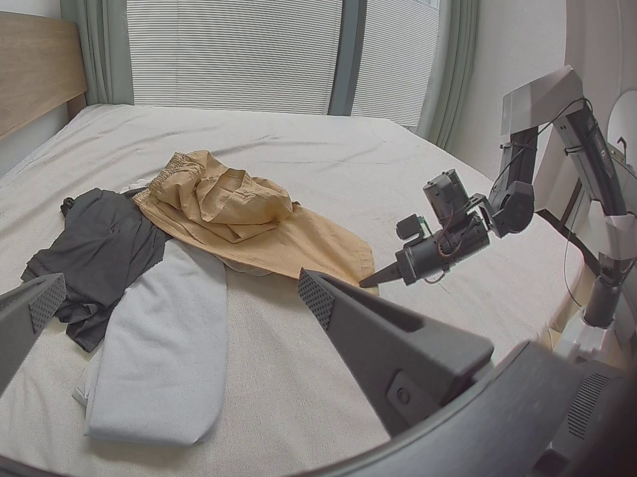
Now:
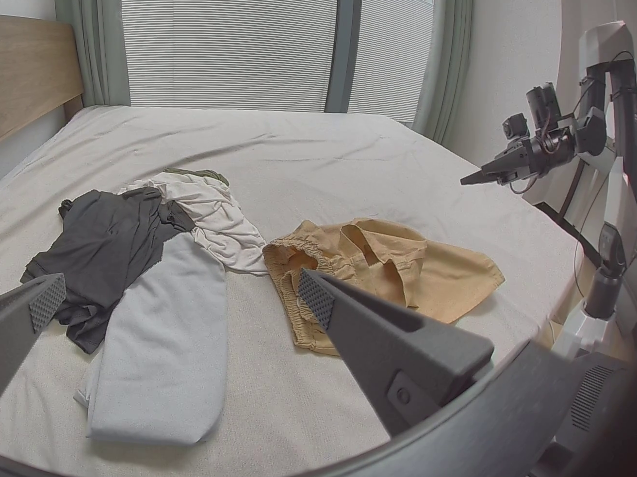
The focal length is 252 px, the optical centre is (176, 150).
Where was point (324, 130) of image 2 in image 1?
[327, 133]
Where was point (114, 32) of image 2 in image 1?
[118, 30]
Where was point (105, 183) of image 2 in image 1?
[107, 182]
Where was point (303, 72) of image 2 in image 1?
[307, 76]
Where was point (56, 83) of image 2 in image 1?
[60, 80]
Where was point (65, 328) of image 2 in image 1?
[65, 326]
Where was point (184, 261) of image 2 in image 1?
[185, 261]
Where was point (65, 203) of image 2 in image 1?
[67, 201]
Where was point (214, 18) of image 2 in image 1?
[219, 18]
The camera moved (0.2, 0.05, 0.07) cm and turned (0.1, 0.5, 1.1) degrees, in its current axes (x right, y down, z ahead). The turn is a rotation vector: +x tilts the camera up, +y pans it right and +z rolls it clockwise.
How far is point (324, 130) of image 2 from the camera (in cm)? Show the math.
Same point in image 1: (327, 133)
Lens distortion: too large to triangulate
Depth by eye ≈ 108.3 cm
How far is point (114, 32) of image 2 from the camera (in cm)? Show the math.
Same point in image 1: (118, 30)
Lens distortion: too large to triangulate
Depth by eye ≈ 124.1 cm
